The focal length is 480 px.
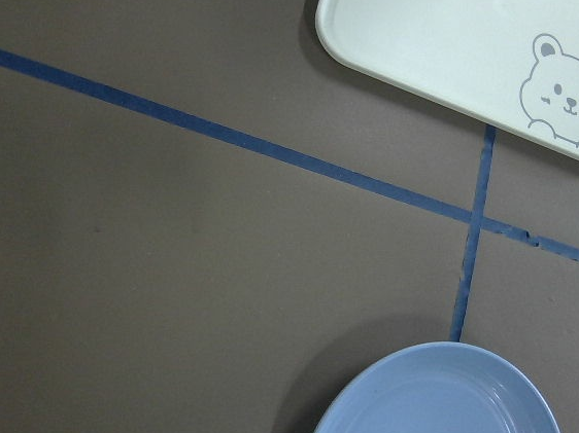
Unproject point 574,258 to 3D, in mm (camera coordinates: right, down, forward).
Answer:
(230, 34, 383)

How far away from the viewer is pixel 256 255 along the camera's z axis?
0.314 meters

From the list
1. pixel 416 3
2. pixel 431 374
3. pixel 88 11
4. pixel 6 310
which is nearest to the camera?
pixel 6 310

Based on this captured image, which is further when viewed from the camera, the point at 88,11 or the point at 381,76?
the point at 381,76

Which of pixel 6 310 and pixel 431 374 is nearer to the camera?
pixel 6 310

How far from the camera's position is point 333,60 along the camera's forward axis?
1.124 ft

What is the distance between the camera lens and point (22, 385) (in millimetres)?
271

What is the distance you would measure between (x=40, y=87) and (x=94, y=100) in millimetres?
31

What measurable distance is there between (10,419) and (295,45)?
29.1cm

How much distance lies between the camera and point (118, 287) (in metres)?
0.290

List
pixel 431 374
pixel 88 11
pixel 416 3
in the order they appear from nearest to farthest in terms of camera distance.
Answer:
pixel 88 11, pixel 431 374, pixel 416 3

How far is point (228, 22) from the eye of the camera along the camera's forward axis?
32.5 centimetres

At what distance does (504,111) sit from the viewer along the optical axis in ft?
1.217

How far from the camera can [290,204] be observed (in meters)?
0.323

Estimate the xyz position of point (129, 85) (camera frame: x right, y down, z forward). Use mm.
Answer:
(-102, -83, 304)

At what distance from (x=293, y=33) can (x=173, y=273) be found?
0.607ft

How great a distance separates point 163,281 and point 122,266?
2.6 centimetres

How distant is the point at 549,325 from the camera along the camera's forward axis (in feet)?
1.216

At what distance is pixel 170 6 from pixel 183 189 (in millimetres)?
123

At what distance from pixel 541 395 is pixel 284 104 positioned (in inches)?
10.82

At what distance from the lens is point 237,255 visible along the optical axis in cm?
31.0

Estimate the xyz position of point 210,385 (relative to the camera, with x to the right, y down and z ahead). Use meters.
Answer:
(-0.049, 0.105, 0.298)

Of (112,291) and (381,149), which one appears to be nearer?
(112,291)
